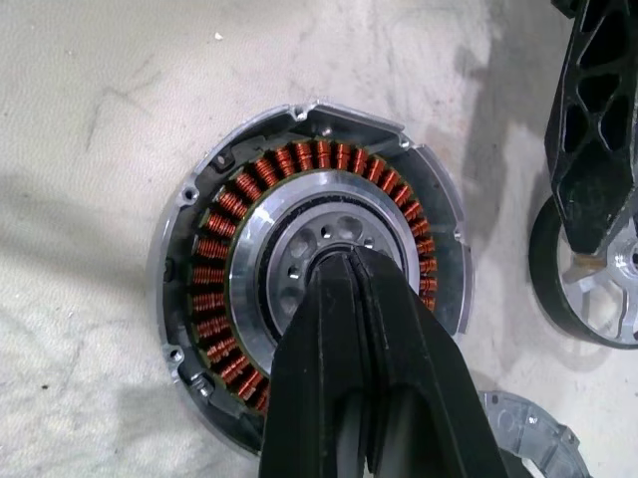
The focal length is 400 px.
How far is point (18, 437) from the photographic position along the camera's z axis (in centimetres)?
9.4

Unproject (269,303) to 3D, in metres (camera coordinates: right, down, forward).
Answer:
(-0.012, 0.017, 0.105)

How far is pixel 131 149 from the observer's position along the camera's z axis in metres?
0.108

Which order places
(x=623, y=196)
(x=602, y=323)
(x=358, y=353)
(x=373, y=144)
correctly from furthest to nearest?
1. (x=602, y=323)
2. (x=373, y=144)
3. (x=623, y=196)
4. (x=358, y=353)

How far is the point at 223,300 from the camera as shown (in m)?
0.102

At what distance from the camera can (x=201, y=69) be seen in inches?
4.62

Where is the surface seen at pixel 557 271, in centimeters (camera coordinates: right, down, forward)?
(10.6, 1.5, 17.0)

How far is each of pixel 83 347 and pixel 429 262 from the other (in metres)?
0.105

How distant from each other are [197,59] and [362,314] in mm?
92

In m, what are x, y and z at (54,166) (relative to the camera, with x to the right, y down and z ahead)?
(-0.066, -0.018, 0.099)

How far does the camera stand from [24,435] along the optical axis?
9.4cm

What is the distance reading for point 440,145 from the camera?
0.159 meters

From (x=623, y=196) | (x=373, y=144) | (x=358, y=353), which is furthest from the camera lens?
(x=373, y=144)

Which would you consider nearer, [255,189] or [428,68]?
[255,189]

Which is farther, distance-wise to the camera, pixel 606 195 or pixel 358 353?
pixel 606 195

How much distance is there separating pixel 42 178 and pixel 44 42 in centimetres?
3.5

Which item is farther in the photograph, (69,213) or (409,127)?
(409,127)

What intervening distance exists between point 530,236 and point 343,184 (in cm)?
11.8

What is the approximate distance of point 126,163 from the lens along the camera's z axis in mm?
107

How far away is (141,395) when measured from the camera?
0.107m

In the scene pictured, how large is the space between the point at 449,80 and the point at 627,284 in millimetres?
119

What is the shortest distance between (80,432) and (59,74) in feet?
0.303

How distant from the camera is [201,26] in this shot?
118 millimetres
